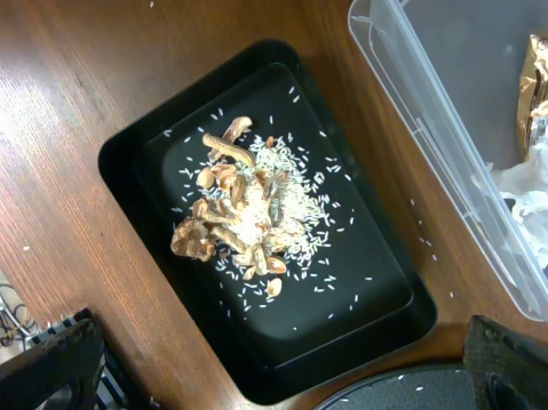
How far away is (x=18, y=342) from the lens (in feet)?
4.274

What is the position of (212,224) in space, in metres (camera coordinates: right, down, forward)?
(-0.056, 0.018, 0.342)

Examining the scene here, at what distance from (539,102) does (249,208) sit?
0.243m

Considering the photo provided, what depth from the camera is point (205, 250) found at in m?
0.338

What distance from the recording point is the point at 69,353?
0.083 m

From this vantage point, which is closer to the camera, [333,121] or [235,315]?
[333,121]

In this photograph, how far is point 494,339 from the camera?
0.081 metres

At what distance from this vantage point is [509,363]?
0.075m

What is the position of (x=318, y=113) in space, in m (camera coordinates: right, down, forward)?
(0.038, -0.078, 0.316)

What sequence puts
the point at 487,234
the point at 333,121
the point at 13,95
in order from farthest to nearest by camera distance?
1. the point at 13,95
2. the point at 487,234
3. the point at 333,121

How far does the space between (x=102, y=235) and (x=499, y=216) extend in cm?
33.9

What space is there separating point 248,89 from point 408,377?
0.305m

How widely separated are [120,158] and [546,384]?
1.096ft

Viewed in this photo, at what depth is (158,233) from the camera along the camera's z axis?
0.349 metres

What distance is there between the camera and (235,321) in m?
0.364

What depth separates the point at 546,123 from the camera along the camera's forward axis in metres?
0.266

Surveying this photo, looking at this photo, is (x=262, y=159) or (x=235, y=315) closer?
(x=262, y=159)

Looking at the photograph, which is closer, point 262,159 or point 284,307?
point 262,159

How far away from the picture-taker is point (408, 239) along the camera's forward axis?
0.329 metres

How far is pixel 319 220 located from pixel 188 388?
0.741ft

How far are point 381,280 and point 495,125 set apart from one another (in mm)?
165

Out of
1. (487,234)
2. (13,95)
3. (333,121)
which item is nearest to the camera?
(333,121)

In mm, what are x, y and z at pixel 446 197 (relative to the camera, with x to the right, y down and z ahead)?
(151, -7, 318)
